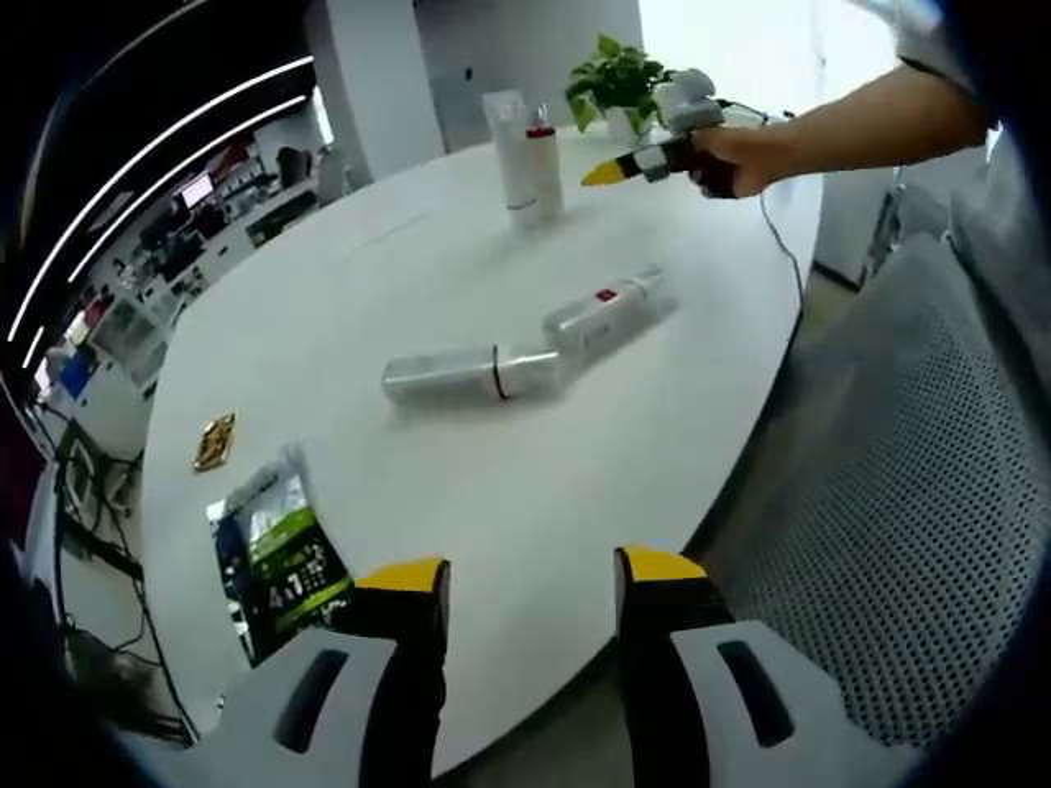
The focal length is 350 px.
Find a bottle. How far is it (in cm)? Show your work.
Pixel: (495, 373)
Edges: (470, 348), (472, 400)
Size in the image = √((472 - 470)² + (400 - 348)²) = 52 px
Actual size ≈ 3.5 cm
Distance from the camera = focal length × actual size / size in the image = 350 × 3.5 / 52 = 23.6 cm
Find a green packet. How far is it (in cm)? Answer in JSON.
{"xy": [286, 581], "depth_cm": 15.4}
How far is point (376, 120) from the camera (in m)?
1.866
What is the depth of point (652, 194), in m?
0.481
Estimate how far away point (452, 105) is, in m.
2.414
